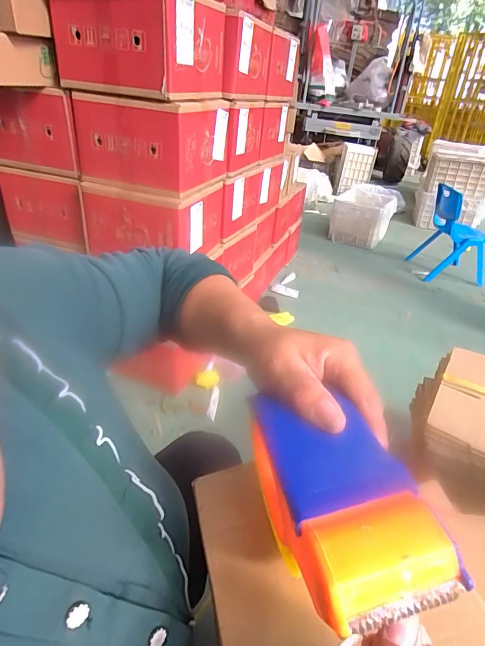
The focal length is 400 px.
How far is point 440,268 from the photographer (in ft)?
7.390

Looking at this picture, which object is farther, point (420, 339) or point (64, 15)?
point (420, 339)

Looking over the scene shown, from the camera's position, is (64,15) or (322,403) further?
(64,15)

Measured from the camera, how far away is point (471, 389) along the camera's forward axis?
855 millimetres

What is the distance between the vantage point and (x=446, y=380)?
88.9 centimetres

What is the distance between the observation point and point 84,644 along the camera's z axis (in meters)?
0.224

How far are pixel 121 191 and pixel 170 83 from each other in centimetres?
29.5

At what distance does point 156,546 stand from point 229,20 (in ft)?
3.975

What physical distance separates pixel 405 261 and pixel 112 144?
204.2 centimetres

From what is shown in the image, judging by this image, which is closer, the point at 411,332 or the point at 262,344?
the point at 262,344

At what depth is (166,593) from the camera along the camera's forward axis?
283 millimetres

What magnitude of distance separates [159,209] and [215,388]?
0.611 meters

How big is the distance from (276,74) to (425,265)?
1604 millimetres

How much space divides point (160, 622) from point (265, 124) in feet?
4.812

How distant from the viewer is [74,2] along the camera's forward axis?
847mm

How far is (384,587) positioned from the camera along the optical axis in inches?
6.19

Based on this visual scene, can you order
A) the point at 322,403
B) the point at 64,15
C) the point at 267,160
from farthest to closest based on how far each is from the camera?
the point at 267,160 > the point at 64,15 > the point at 322,403

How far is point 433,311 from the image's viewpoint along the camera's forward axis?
203.9 cm

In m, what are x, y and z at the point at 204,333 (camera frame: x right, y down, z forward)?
(-0.036, 0.009, 0.374)

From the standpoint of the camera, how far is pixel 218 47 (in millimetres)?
1012

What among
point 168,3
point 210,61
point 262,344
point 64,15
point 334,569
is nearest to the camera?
point 334,569

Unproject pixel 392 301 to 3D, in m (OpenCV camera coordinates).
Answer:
(0.822, -0.119, 2.151)

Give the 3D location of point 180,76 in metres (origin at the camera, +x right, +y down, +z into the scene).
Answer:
(-0.143, -0.572, 0.898)
